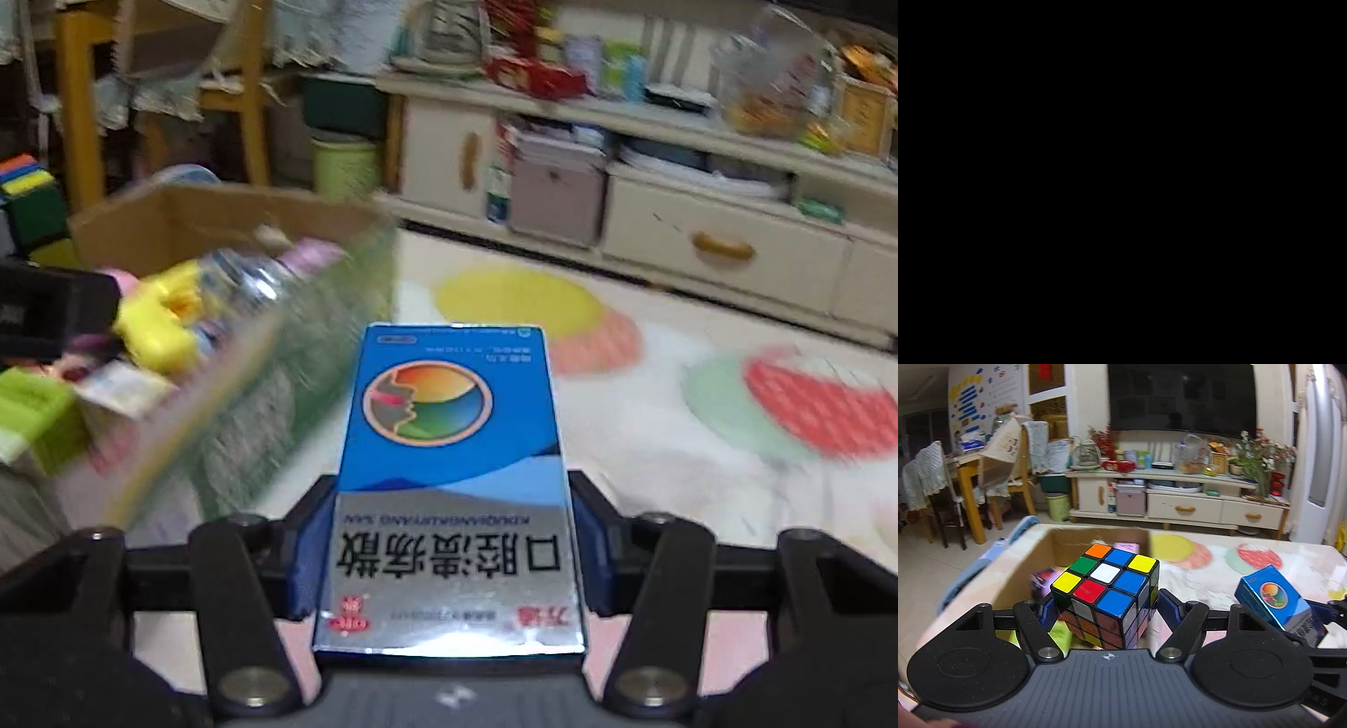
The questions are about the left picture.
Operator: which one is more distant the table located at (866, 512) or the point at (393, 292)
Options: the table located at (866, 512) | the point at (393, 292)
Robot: the point at (393, 292)
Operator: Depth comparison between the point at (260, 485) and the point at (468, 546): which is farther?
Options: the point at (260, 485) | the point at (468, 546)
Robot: the point at (260, 485)
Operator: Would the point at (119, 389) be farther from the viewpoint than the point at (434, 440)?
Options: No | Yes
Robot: Yes
